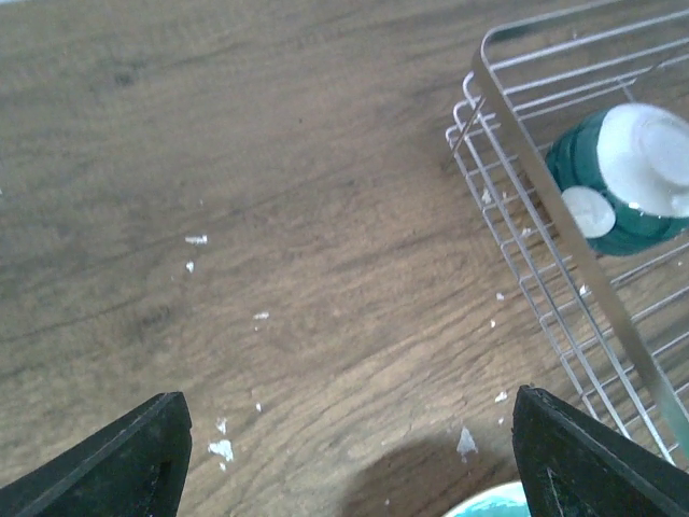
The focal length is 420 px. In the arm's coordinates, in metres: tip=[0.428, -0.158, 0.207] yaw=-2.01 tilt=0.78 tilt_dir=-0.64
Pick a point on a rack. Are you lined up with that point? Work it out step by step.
Rack: pixel (610, 312)
Spot straight below the gripper: (295, 408)
Offset right in the picture ≈ 0.157 m
Offset up in the picture ≈ 0.046 m
Picture right, in the arm's axes = (cos(yaw), sin(yaw)) = (cos(-2.01), sin(-2.01)) = (-0.425, -0.905)
Picture up, in the arm's axes = (-sin(yaw), cos(yaw)) = (0.905, -0.425)
Move = offset right · picture right + offset up · picture up = 0.157 · (-0.425, -0.905) + 0.046 · (0.905, -0.425) = (-0.025, -0.162) m
New position = tip + move = (0.428, -0.158) + (-0.025, -0.162) = (0.403, -0.320) m
Length of the move = √((-0.025)² + (-0.162)²) = 0.164 m
Lined up (within 0.02 m)? 0.164 ≥ 0.02, so no
